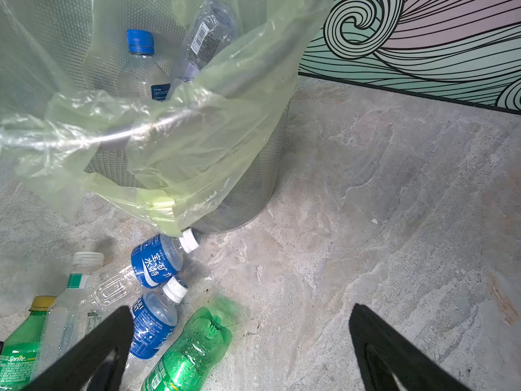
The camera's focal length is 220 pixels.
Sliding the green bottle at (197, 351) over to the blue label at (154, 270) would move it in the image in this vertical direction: up.
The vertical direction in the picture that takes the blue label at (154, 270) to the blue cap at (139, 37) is up.
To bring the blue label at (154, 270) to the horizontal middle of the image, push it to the right.
